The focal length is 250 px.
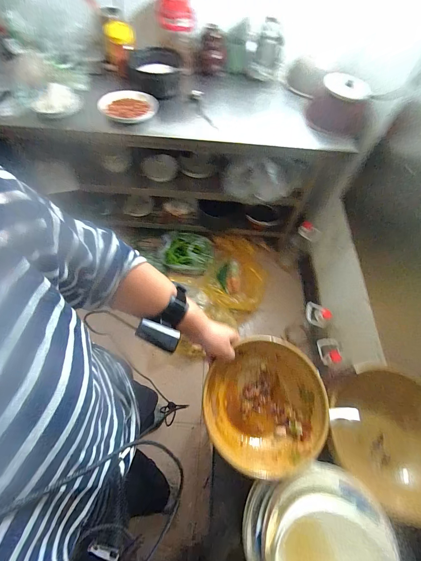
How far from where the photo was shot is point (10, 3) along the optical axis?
0.99 metres

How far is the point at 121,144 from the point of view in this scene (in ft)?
3.48

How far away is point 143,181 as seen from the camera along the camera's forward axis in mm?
1336

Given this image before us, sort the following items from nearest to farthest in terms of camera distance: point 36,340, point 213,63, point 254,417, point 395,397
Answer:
point 36,340
point 254,417
point 395,397
point 213,63

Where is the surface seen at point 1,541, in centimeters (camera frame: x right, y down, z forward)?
(-14.8, 18.5, 18.1)

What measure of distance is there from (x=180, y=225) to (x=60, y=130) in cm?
77.9

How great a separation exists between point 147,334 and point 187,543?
118.7 centimetres

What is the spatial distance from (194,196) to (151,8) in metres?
0.75

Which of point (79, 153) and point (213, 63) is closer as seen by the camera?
point (79, 153)

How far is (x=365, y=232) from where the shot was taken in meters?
1.23

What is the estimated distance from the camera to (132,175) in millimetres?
1313

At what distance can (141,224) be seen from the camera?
1.60 m

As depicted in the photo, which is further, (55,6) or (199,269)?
(199,269)

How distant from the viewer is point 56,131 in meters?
1.02

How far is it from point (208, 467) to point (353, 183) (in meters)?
1.55

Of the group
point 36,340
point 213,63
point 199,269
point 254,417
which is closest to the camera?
point 36,340

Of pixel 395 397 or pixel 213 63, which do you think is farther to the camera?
pixel 213 63

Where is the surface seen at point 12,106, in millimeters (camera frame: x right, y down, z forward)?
(-752, -661, 969)

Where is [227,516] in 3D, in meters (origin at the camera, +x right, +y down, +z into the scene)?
(0.034, 0.469, 0.505)

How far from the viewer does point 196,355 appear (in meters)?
1.37

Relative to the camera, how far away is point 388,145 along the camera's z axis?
1.08 m

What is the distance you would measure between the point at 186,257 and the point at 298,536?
134.8cm

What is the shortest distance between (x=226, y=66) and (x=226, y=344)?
1.37 meters
